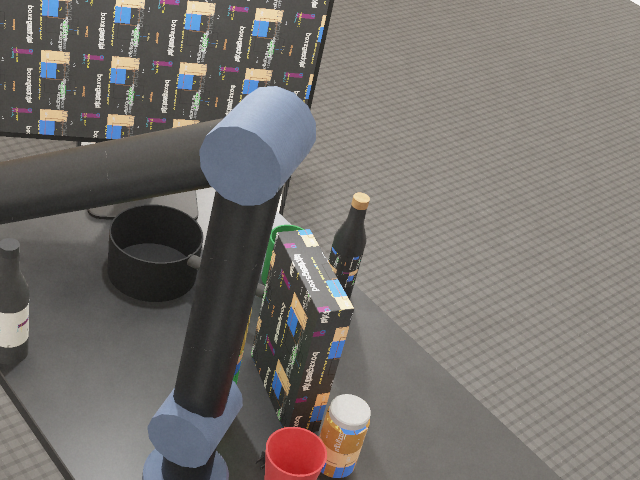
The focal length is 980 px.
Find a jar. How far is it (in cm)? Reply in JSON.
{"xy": [344, 434], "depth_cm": 148.3}
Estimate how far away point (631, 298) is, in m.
3.593
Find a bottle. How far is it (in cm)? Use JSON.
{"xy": [350, 244], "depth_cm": 179.3}
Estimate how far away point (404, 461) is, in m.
1.607
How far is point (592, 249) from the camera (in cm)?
378.9
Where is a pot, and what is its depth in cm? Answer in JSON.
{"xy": [155, 244], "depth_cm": 190.4}
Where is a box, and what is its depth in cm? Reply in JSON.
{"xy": [300, 330], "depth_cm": 150.1}
